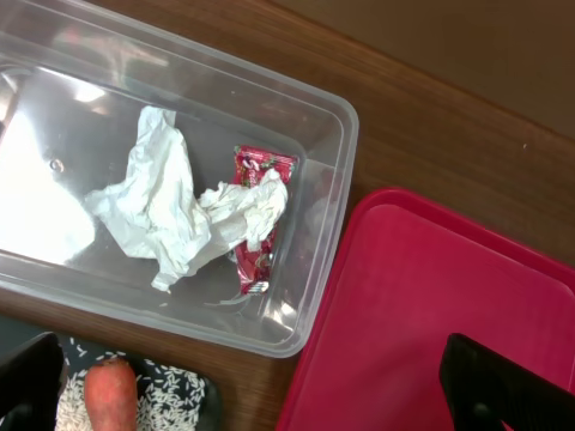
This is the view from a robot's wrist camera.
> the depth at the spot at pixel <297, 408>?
34.1 centimeters
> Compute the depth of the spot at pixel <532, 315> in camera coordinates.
42.2 centimeters
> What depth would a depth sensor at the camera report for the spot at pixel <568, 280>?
43.4 centimeters
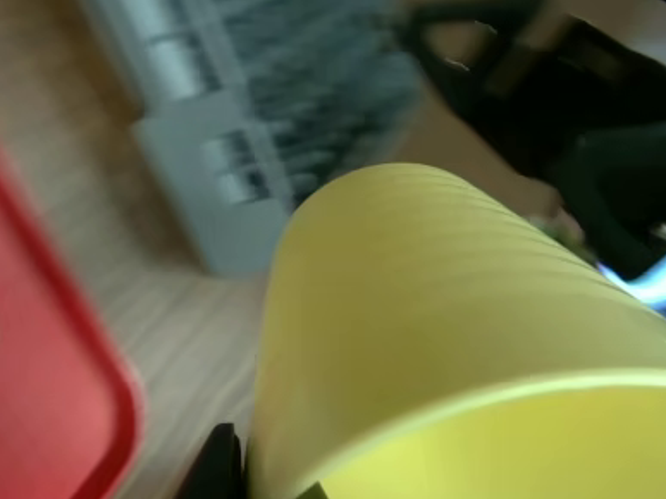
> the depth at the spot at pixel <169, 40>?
40.9 centimeters
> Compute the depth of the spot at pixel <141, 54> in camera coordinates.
41.5 centimeters
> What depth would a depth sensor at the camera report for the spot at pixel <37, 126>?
36.4 centimeters
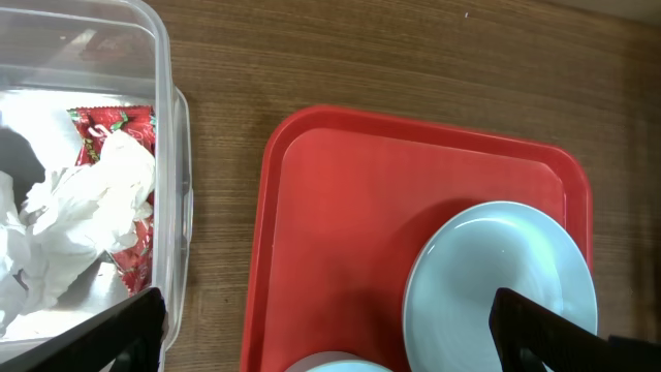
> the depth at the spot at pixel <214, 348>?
23.6 centimeters
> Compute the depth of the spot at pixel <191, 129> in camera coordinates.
24.5 centimeters
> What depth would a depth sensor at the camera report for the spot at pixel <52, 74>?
21.9 centimeters
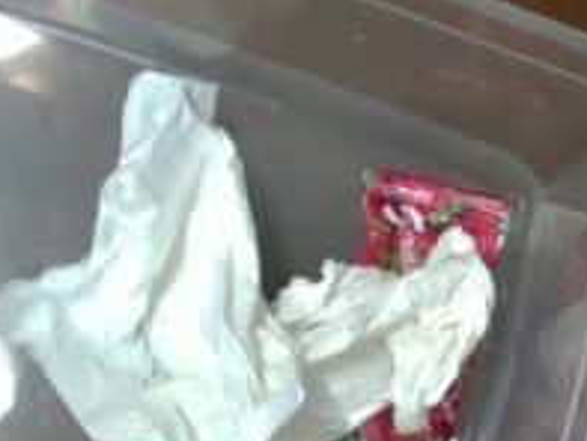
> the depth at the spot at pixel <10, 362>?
34.1 centimeters
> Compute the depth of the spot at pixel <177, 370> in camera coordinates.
31.3 centimeters
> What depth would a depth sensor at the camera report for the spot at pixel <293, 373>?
29.8 centimeters
